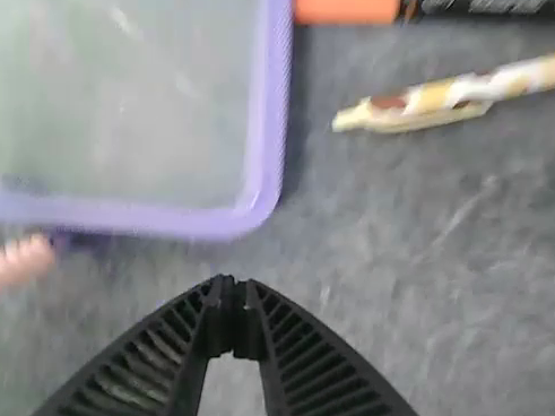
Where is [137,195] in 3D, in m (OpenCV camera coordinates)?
(-0.063, -0.006, 0.229)

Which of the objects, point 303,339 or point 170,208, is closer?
point 303,339

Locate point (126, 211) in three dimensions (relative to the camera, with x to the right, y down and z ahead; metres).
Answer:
(-0.068, 0.002, 0.229)

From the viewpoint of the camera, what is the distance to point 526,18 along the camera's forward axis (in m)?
0.203

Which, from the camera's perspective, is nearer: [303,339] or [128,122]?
[303,339]

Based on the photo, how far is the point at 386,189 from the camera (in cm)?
21.2

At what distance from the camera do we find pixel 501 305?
20.4 cm

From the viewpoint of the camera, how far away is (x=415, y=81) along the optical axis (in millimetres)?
211

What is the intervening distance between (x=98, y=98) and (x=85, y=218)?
5.5 centimetres

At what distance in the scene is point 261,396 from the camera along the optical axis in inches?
8.65

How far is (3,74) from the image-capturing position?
24.2 centimetres

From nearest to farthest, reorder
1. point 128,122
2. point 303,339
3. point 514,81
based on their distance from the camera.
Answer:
point 303,339
point 514,81
point 128,122

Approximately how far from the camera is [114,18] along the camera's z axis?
23.4cm

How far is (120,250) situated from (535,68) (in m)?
0.187

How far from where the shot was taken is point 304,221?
0.711 feet

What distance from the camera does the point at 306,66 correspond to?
0.219m

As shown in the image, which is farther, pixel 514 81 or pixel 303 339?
pixel 514 81

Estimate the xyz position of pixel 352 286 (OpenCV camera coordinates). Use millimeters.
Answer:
(31, 33, 213)

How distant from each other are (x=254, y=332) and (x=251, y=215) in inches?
3.63

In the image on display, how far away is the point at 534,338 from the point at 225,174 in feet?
0.464

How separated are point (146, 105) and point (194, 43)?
0.035 metres

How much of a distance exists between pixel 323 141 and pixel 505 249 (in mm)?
85

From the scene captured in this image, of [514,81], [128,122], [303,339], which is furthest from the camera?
[128,122]
